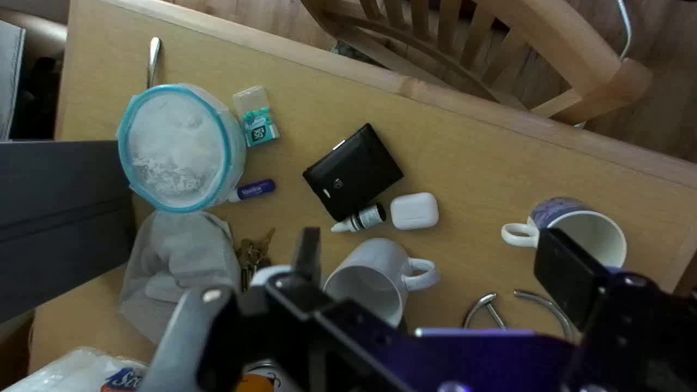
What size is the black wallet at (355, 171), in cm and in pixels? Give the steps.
Actual size ≈ 10.7 cm
Edges: (319, 199), (386, 149)
Size in pixels = √((386 − 319)² + (199 − 149)²) = 84 px
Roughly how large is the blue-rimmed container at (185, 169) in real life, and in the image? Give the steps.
Actual size ≈ 15.7 cm
Edges: (166, 85), (197, 209)
Size in pixels = √((197 − 166)² + (209 − 85)²) = 128 px
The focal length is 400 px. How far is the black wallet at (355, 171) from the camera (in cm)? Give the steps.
Distance from the camera = focal length × actual size / size in pixels = 400 × 10.7 / 84 = 51.0 cm
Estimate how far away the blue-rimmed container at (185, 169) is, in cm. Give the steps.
Distance from the camera = focal length × actual size / size in pixels = 400 × 15.7 / 128 = 49.1 cm
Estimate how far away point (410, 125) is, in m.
0.505
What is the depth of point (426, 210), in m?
0.498
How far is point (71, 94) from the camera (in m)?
0.621
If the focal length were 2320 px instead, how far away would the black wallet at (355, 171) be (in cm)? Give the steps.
Distance from the camera = focal length × actual size / size in pixels = 2320 × 10.7 / 84 = 295.5 cm
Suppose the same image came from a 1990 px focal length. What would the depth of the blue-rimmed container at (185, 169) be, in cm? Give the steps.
Distance from the camera = focal length × actual size / size in pixels = 1990 × 15.7 / 128 = 244.1 cm
